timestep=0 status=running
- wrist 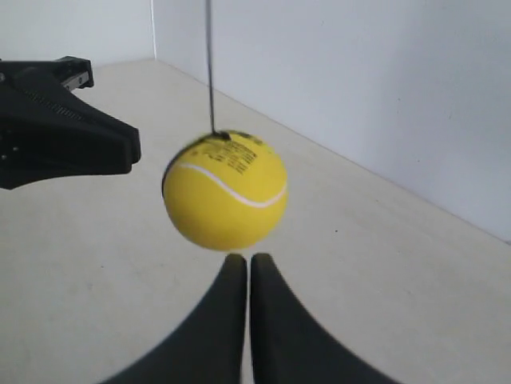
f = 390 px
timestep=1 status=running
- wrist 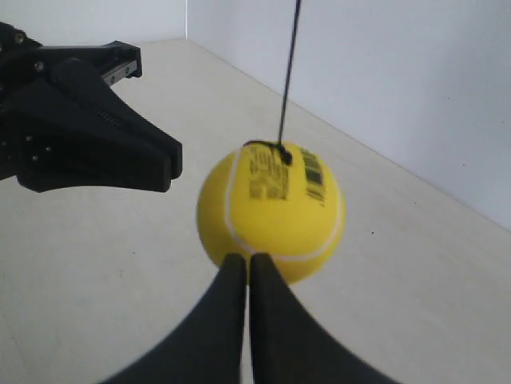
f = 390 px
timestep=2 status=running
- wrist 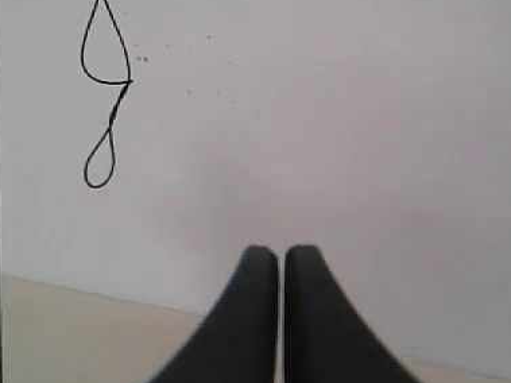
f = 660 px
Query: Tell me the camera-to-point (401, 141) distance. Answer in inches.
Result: It's roughly 26.4 inches from the lens.
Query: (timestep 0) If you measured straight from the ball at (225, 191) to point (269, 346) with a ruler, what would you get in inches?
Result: Straight line: 2.1 inches.
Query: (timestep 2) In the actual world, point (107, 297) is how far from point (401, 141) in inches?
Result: I get 17.4 inches.
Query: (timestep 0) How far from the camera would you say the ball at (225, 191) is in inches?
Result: 4.5 inches or so.
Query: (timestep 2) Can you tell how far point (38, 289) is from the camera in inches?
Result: 36.7 inches from the camera.
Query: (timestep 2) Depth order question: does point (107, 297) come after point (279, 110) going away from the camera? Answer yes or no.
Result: Yes
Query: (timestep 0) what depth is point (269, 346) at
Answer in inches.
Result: Maybe 2.8 inches.
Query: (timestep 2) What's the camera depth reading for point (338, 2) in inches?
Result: Roughly 25.7 inches.
